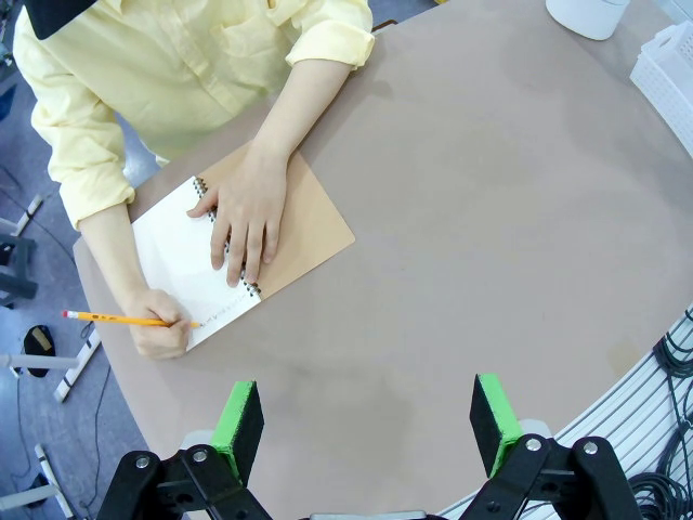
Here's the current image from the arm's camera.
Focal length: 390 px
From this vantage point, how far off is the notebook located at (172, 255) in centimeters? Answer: 50.4 cm
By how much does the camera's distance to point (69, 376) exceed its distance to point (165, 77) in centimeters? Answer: 97.7 cm
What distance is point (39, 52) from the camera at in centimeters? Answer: 34.5 cm
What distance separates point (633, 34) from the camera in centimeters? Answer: 47.3 cm
